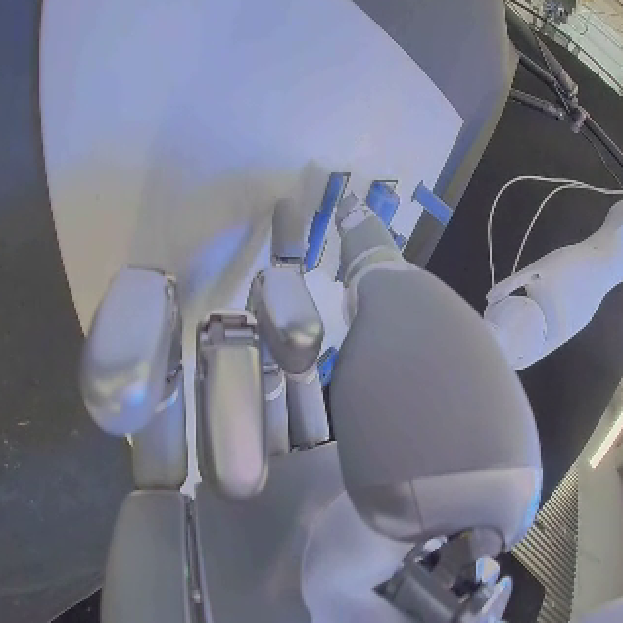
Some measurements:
Which is more close to camera, the spot at pixel <469, 212> or the spot at pixel <238, 214>?

the spot at pixel <238, 214>

Which is more close to camera, the spot at pixel <486, 81> or the spot at pixel <537, 138>?

the spot at pixel <486, 81>

Which is more close to camera, the spot at pixel <404, 34> or the spot at pixel <471, 241>?

the spot at pixel <404, 34>

Tell me how far into the scene the spot at pixel <516, 218> sits, measured from the camera.

approx. 52.2 cm

Give me the direct distance from the spot at pixel <486, 81> to the spot at pixel <238, 214>.

approx. 40.9 cm

